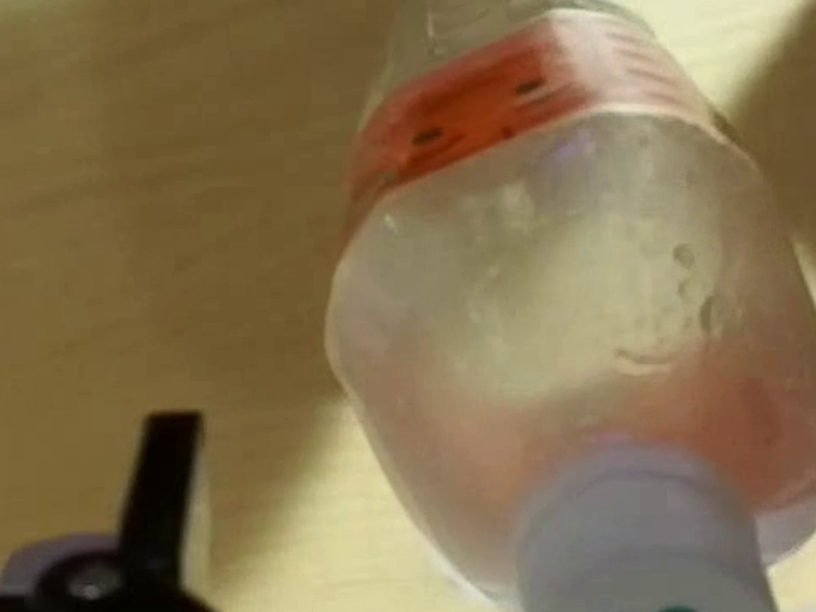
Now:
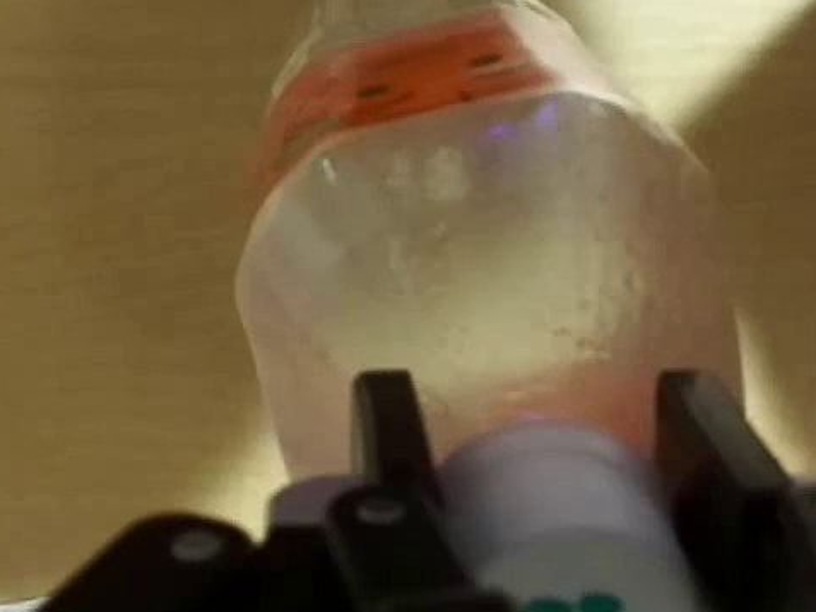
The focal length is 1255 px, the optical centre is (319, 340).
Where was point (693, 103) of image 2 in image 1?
[742, 78]
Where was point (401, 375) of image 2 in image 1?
moved
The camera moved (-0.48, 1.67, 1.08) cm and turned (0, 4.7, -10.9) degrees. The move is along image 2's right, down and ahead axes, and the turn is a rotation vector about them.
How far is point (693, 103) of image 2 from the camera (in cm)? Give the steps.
In image 1: (742, 78)
Lens distortion: small
With the camera's turn undone = (742, 78) rotated by (0, -4.7, 10.9) degrees = (671, 158)
Parallax in y = 158 - 103 = 55 px
Pixels from centre = 158 - 340 = -182 px
Depth = (focal length × move down - pixels from centre × move ahead) / parallax = (1255 × 1.67 - (-182) × 1.08) / 55 = (2095.85 - (-196.56)) / 55 = 2292.41 / 55 = 41.7 cm
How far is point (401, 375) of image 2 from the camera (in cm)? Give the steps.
In image 1: it moved, so can't triangulate
Depth by eye ≈ 16.2 cm
